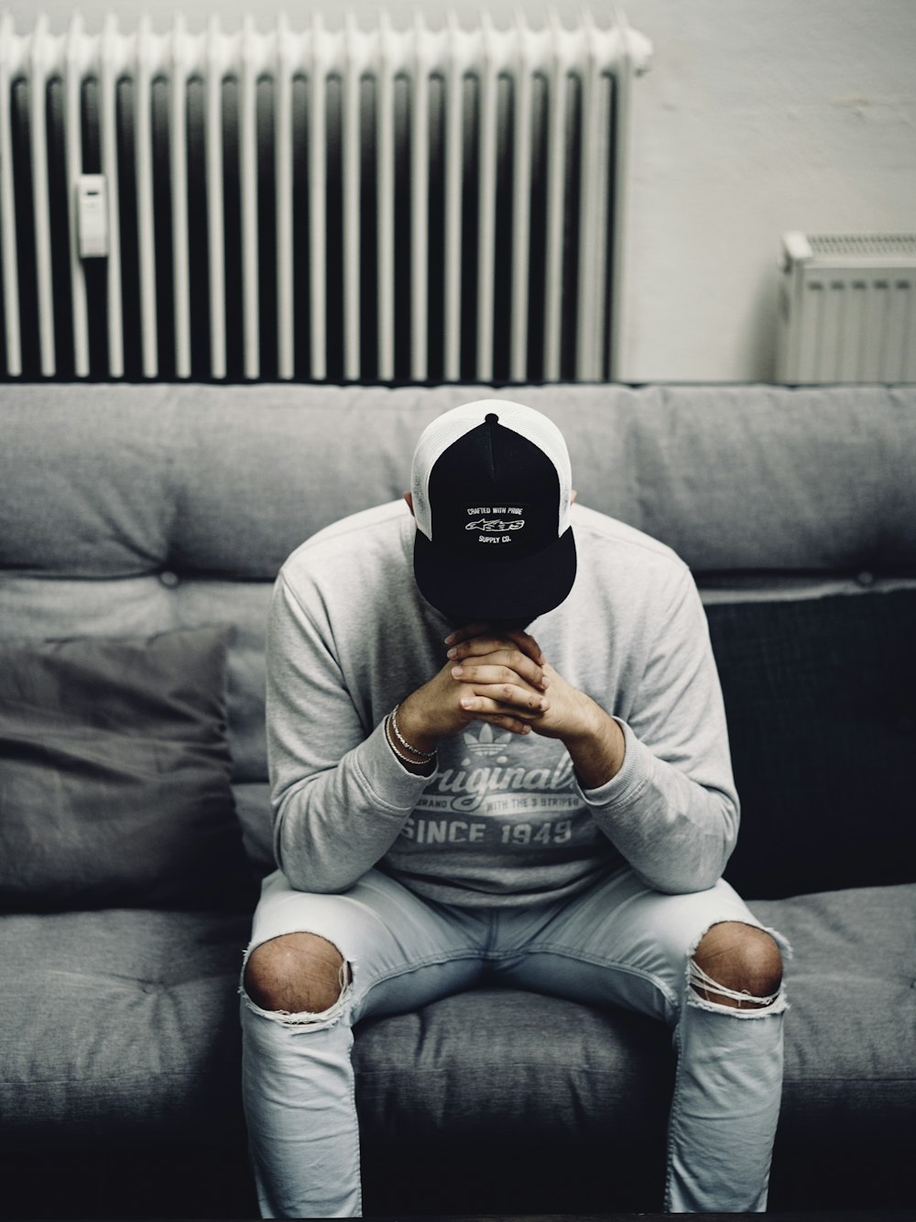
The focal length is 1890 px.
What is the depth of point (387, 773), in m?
2.154
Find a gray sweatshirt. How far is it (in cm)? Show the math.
Position in the image: (491, 769)
Opposite edges: (267, 703), (725, 754)
Apparent size = √((725 − 267)² + (754 − 703)²) = 461 px
True size ≈ 56.2 cm
Depth = focal length × true size ÷ apparent size = 1890 × 56.2 ÷ 461 = 230.4 cm
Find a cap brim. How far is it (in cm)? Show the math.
Position in the image: (495, 582)
Opposite edges: (417, 583), (574, 579)
Apparent size = √((574 − 417)² + (583 − 579)²) = 157 px
True size ≈ 17.7 cm
Depth = focal length × true size ÷ apparent size = 1890 × 17.7 ÷ 157 = 213.1 cm
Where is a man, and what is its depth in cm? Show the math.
Position in the image: (498, 809)
Opposite edges: (462, 412), (608, 1200)
Apparent size = √((608 − 462)² + (1200 − 412)²) = 801 px
True size ≈ 94.3 cm
Depth = focal length × true size ÷ apparent size = 1890 × 94.3 ÷ 801 = 222.5 cm
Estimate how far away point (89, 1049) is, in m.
2.203
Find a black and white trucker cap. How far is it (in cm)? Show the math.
Position in the image: (494, 513)
Opposite edges: (486, 398), (498, 618)
Apparent size = √((498 − 486)² + (618 − 398)²) = 220 px
True size ≈ 24.7 cm
Depth = focal length × true size ÷ apparent size = 1890 × 24.7 ÷ 220 = 212.2 cm
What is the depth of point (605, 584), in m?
2.328
